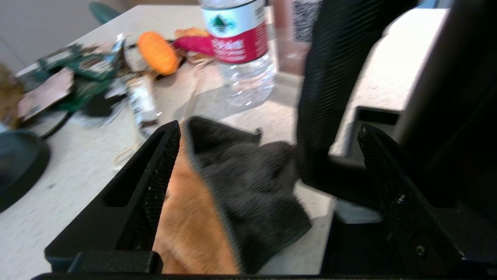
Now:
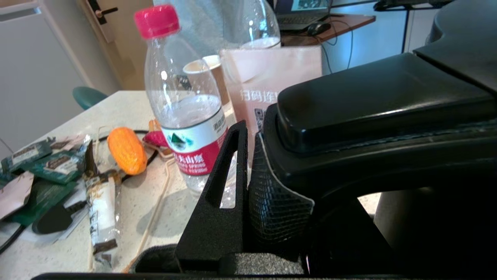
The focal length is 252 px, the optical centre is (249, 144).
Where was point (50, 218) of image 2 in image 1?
[94, 104]
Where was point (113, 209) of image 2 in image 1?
[153, 98]
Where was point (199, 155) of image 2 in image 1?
[240, 41]
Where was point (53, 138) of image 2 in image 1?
[80, 45]
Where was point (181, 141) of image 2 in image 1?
[223, 24]
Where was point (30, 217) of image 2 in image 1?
[75, 106]
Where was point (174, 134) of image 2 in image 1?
[216, 16]
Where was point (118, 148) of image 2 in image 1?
[150, 48]
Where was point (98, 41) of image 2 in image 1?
out of view
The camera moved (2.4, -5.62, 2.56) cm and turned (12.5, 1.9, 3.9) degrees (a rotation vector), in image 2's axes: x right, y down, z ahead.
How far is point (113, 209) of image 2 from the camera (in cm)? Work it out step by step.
In image 1: (153, 98)
Lens distortion: small
With the camera's turn undone = (153, 98) rotated by (-12.5, -1.9, -3.9) degrees = (144, 160)
Disparity in y = 160 - 209 = -49 px
Pixels from centre = 160 - 144 = 16 px
Depth = (focal length · move down - pixels from centre · move ahead) / disparity = (252 · (-5.62) - 16 · 2.56) / (-49) = (-1416.24 - 40.96) / (-49) = -1457.2 / (-49) = 29.7 cm
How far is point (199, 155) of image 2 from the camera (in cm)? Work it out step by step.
In image 1: (240, 41)
Lens distortion: small
With the camera's turn undone = (240, 41) rotated by (-12.5, -1.9, -3.9) degrees = (228, 102)
Disparity in y = 102 - 155 = -53 px
Pixels from centre = 102 - 144 = -42 px
Depth = (focal length · move down - pixels from centre · move ahead) / disparity = (252 · (-5.62) - (-42) · 2.56) / (-53) = (-1416.24 - (-107.52)) / (-53) = -1308.72 / (-53) = 24.7 cm
